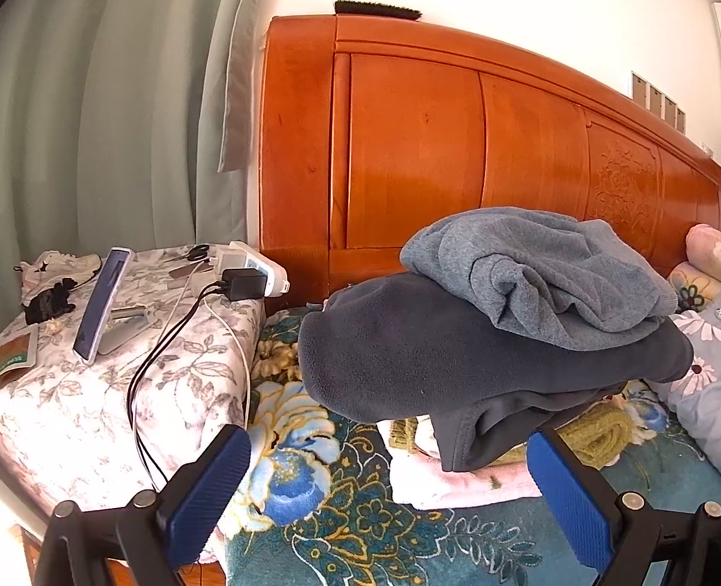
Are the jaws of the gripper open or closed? The jaws of the gripper are open.
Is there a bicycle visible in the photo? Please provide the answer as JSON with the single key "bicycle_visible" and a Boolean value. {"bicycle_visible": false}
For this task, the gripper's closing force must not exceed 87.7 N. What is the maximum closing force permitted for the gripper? 87.7 N
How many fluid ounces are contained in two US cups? Two US cups contain 16 US fluid ounces.
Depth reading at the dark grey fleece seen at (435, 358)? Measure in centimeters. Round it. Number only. 21
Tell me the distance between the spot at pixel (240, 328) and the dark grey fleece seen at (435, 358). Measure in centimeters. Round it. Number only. 31
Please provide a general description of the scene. The scene shows a bed with a wooden headboard and a floral cover, upon which several garments and fabrics are piled. To the left, a surface draped in a floral cloth holds a phone, cables and other small items beside a grey-green curtain.
